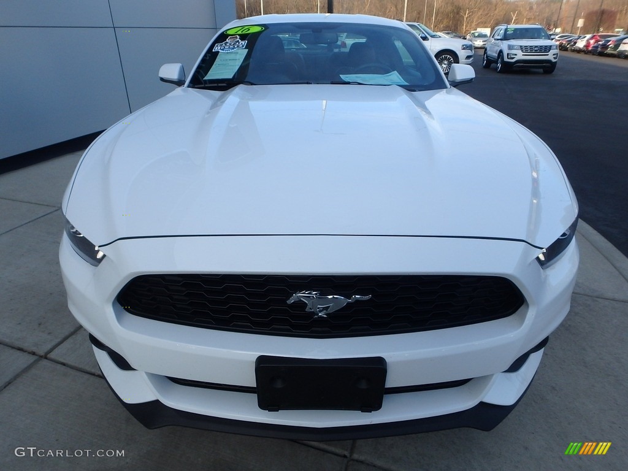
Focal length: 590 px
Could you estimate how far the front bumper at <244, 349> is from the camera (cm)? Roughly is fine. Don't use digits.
One hundred eighty-six centimetres.
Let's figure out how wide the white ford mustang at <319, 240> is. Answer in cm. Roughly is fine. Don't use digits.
One hundred seventy-two centimetres.
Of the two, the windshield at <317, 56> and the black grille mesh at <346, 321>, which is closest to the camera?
The black grille mesh.
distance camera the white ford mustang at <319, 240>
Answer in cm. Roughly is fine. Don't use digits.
One hundred eighty-four centimetres.
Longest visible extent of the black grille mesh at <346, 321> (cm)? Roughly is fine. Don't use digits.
One hundred thirty-two centimetres.
